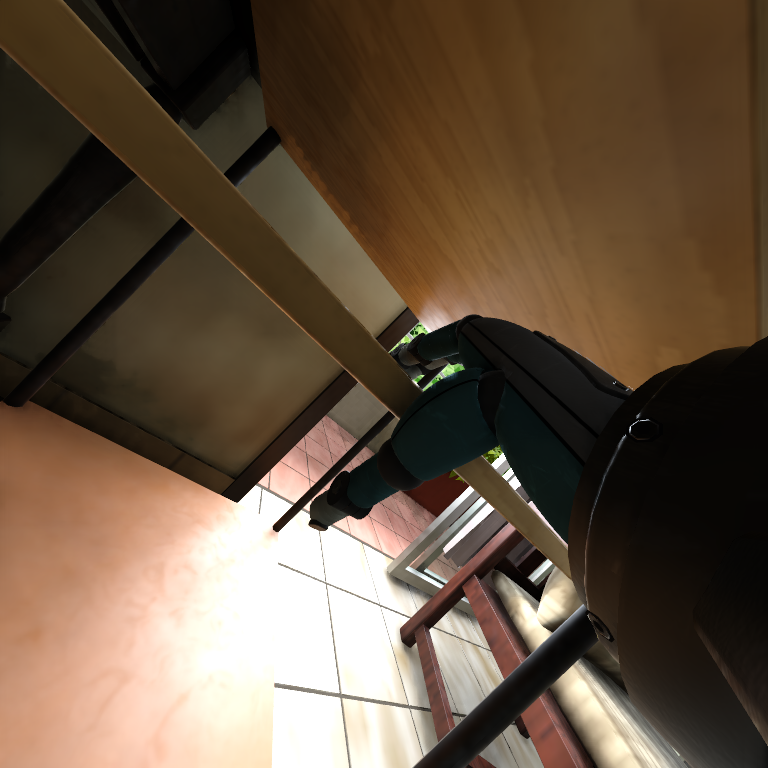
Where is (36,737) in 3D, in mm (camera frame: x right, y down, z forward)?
(-300, 306, 241)

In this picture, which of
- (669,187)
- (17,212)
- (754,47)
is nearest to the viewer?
(754,47)

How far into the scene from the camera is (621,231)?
146 millimetres

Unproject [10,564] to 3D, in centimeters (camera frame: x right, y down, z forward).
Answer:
(-40.7, 19.7, 30.4)

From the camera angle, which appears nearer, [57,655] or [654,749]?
[57,655]

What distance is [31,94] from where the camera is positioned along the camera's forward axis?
1.389 ft

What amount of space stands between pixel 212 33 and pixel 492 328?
0.58 meters

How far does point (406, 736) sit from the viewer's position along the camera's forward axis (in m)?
0.63

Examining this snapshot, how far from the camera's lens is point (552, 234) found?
0.18m

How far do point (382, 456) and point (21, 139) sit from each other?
2.539 feet

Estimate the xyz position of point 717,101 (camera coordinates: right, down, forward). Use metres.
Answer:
(0.110, -0.093, 0.092)

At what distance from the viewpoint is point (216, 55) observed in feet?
1.29

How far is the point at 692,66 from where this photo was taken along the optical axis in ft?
0.30

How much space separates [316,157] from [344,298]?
12.21 inches

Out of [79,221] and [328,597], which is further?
[328,597]

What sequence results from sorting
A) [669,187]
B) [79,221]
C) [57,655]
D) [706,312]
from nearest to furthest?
[669,187] < [706,312] < [57,655] < [79,221]

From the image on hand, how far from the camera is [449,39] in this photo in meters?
0.14

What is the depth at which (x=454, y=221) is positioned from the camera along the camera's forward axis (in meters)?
0.25

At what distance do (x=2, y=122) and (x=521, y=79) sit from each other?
75.2cm

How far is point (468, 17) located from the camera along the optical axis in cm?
12.7

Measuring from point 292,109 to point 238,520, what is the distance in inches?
27.28

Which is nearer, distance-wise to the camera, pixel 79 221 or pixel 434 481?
pixel 79 221

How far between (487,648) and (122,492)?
1597 mm
